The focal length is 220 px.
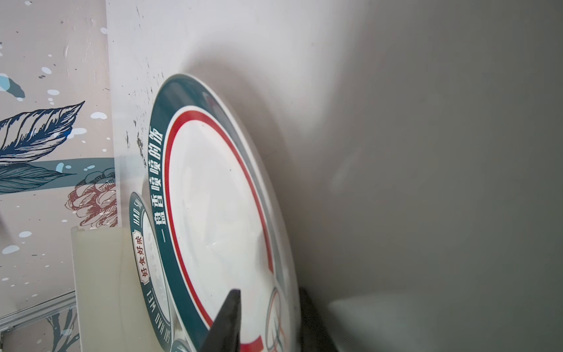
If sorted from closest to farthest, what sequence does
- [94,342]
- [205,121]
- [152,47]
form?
1. [205,121]
2. [152,47]
3. [94,342]

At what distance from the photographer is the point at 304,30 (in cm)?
7.1

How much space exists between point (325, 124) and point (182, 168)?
119 mm

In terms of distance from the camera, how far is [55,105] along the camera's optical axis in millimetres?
391

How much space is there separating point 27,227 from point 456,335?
2.748 feet

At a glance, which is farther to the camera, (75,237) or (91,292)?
(75,237)

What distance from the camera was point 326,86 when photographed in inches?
2.71

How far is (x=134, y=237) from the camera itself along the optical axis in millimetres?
325

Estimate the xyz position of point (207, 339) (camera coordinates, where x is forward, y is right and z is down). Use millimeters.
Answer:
(67, -23, 46)

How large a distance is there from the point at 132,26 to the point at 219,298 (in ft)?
0.892

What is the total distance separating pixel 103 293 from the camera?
0.972 ft

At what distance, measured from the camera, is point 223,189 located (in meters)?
0.119

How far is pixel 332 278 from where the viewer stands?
0.080 meters

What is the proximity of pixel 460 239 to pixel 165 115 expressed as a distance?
0.154 metres

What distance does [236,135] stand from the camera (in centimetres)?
8.3

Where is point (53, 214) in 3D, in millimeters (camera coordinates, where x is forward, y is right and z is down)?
(542, -595, 93)

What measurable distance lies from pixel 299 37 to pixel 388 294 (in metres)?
0.078

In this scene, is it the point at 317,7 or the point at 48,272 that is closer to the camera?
the point at 317,7

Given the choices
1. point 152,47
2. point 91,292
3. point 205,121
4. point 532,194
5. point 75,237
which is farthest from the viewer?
point 75,237

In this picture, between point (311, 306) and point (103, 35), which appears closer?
point (311, 306)

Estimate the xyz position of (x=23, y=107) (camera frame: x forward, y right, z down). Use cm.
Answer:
(36.8, -46.2, -11.5)

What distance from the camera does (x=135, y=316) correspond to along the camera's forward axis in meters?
0.298

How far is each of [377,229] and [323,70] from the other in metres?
0.047
